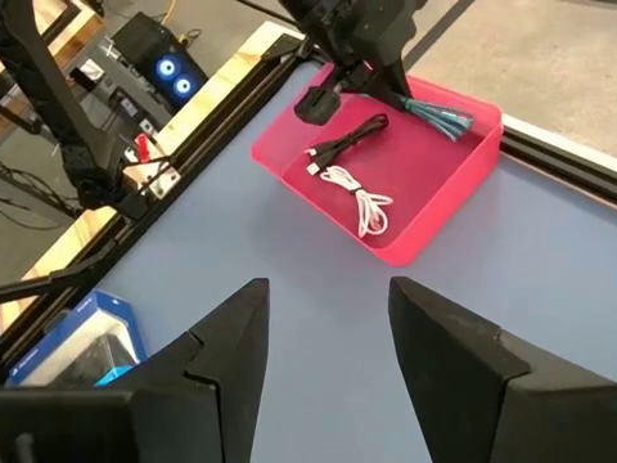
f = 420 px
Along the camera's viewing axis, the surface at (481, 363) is 6.6 centimeters out.
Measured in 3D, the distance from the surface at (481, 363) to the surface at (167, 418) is 4.8 centimeters.
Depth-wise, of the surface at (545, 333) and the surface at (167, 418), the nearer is the surface at (167, 418).
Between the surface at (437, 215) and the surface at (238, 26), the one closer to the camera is the surface at (437, 215).
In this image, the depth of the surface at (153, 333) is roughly 57.5 centimeters.
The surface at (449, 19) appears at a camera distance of 182.3 centimeters.
